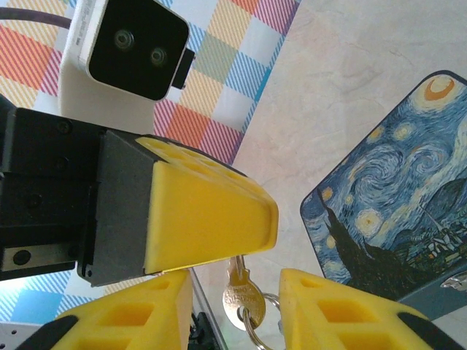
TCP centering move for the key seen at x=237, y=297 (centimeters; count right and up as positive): [0.1, -0.8]
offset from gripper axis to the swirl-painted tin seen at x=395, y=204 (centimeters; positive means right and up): [12.1, -4.0]
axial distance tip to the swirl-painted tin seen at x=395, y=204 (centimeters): 11.4
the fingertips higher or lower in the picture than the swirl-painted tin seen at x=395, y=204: lower
